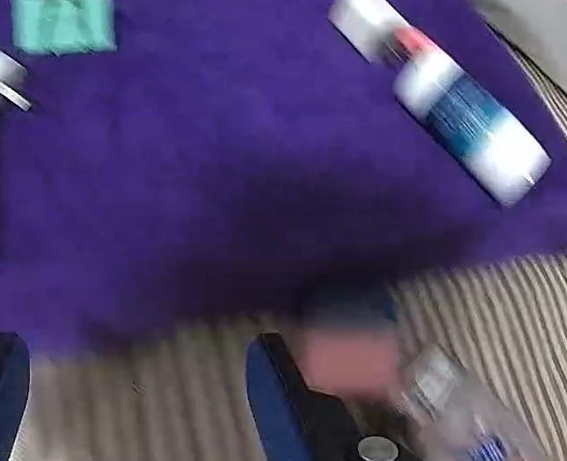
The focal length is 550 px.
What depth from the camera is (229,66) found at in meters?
0.249

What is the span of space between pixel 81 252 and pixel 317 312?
8.3 cm

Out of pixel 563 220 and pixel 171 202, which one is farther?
pixel 563 220

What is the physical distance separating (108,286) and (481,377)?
157 millimetres

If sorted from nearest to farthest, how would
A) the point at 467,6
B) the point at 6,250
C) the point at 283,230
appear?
the point at 6,250 < the point at 283,230 < the point at 467,6

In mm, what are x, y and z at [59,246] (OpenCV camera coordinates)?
(-76, 6, 175)

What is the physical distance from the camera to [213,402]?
0.173 metres

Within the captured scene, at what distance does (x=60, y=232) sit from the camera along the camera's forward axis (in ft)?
0.583

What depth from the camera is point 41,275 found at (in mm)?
137

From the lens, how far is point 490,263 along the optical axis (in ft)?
0.779

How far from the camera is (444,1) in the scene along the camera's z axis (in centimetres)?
31.3

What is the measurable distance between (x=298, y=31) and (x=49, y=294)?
20.2 centimetres

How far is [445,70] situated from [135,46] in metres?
0.149

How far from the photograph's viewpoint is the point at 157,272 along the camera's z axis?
0.490 ft

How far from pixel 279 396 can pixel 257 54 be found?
0.201 m

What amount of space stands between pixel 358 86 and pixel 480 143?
6.9 cm

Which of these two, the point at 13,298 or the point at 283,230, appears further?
the point at 283,230

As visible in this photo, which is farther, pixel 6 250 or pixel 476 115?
pixel 476 115

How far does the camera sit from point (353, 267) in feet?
0.596

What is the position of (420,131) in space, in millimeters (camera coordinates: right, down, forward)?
(71, -48, 269)

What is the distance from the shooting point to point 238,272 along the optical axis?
0.161 m

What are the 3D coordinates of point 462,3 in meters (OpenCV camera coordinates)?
(0.119, -0.136, 0.307)

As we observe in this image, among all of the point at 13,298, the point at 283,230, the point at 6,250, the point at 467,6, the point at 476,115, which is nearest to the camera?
the point at 13,298
